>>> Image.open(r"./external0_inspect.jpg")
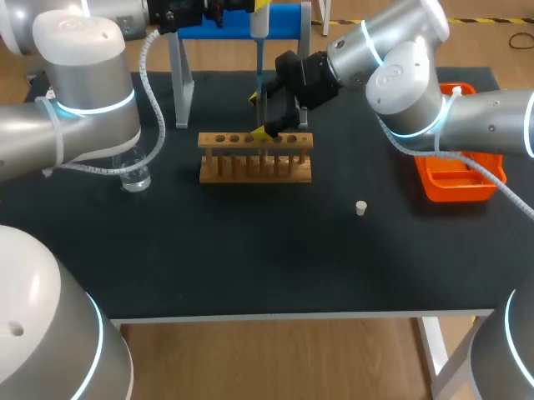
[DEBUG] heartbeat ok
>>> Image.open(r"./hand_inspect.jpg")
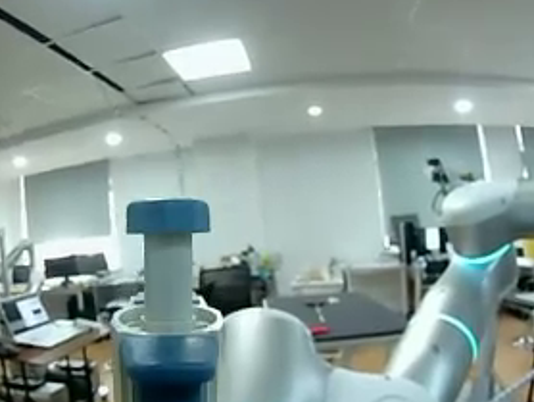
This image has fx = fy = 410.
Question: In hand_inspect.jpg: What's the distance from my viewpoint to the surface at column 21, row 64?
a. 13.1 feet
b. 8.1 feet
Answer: b

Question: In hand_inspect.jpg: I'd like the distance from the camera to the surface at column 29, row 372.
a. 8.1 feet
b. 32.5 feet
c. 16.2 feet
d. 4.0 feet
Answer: a

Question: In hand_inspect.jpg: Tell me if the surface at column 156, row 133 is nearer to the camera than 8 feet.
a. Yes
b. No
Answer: b

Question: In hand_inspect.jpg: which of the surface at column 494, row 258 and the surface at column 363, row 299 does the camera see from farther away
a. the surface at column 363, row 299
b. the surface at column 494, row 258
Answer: a

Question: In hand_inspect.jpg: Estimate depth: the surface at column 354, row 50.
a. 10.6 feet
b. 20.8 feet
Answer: a

